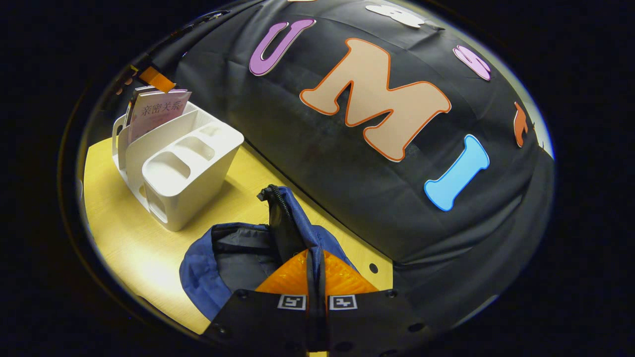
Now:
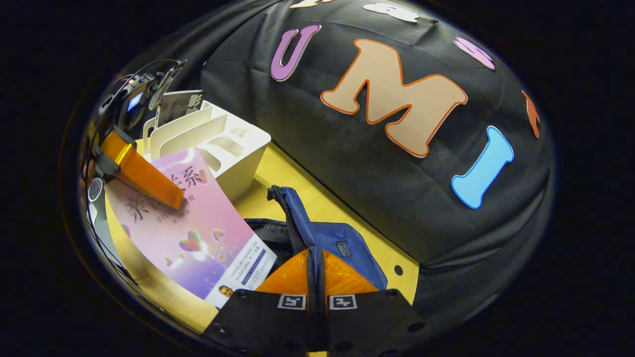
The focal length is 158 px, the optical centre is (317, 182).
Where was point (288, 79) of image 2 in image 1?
[267, 74]
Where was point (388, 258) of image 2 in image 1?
[362, 257]
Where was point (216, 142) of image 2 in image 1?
[185, 143]
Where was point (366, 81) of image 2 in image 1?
[350, 82]
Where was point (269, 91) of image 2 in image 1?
[244, 85]
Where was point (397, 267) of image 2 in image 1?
[371, 265]
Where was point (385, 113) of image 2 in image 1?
[365, 117]
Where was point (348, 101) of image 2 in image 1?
[328, 101]
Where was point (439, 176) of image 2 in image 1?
[413, 180]
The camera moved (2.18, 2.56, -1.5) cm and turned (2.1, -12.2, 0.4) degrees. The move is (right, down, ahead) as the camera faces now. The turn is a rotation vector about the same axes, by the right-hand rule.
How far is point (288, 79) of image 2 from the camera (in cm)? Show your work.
Same point in image 1: (267, 74)
Lens distortion: too large to triangulate
Estimated depth ≈ 44.9 cm
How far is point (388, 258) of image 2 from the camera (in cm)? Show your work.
Same point in image 1: (362, 257)
Lens distortion: too large to triangulate
Estimated depth ≈ 51.1 cm
